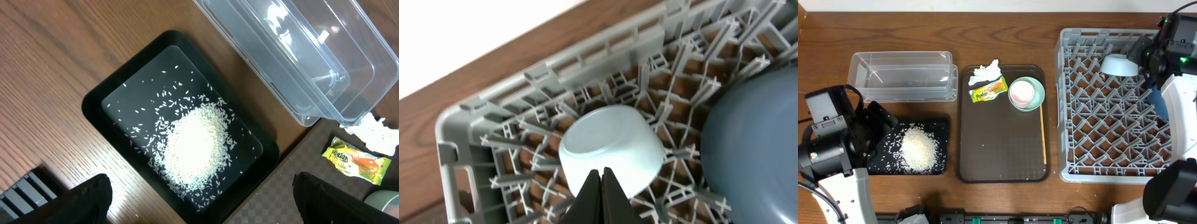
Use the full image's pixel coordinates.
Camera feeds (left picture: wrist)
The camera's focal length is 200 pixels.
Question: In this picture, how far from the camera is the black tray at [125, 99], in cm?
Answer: That's 32.6cm.

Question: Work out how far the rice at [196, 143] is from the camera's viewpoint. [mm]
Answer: Looks like 342mm.

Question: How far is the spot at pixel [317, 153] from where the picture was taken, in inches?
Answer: Close to 14.8in.

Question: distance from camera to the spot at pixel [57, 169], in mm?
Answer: Depth: 311mm.

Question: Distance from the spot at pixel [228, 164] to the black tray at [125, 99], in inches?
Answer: About 8.0in.

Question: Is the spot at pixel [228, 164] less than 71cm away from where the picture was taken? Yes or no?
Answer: yes

